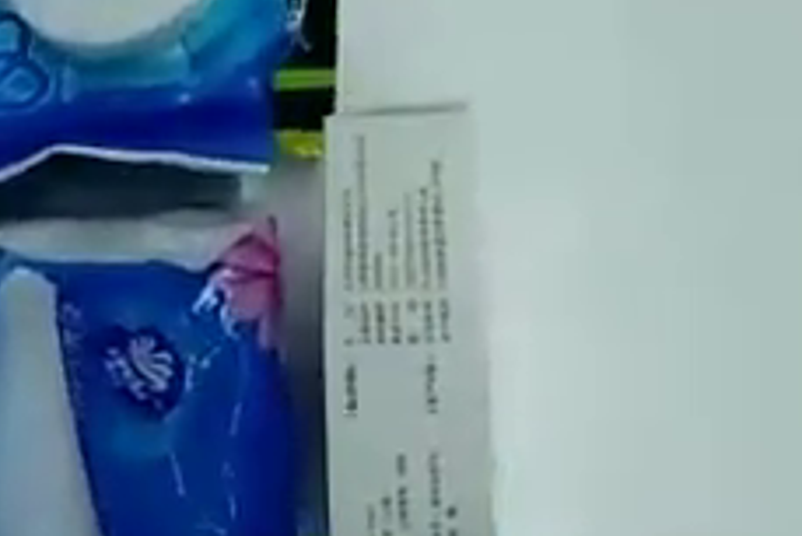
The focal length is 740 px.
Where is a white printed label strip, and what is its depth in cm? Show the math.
Pixel: (408, 373)
Edge pixels: (326, 438), (487, 432)
Size in pixels = √((487 − 326)² + (438 − 432)²) = 161 px
Physical size ≈ 2.6 cm
Depth = focal length × physical size ÷ size in pixels = 740 × 2.6 ÷ 161 = 12.0 cm
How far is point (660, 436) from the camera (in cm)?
18.8
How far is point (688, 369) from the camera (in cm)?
19.4
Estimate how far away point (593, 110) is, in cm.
20.8
